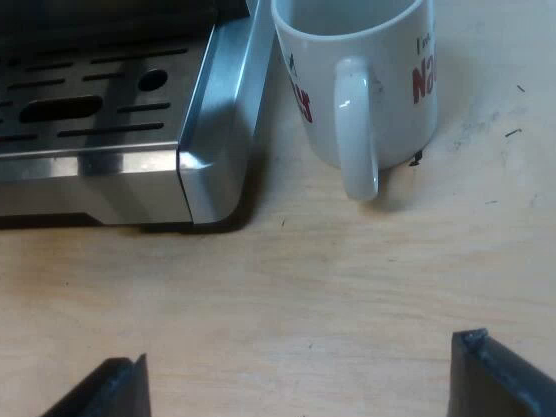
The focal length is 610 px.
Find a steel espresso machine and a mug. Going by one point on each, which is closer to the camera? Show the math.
Steel espresso machine: at (109, 110), depth ≈ 35.5 cm
Mug: at (358, 55), depth ≈ 29.0 cm
Compare the depths: 29.0 < 35.5
Closer to the camera: mug
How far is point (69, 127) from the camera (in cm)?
35.3
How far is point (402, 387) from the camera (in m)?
0.281
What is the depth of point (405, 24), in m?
0.286
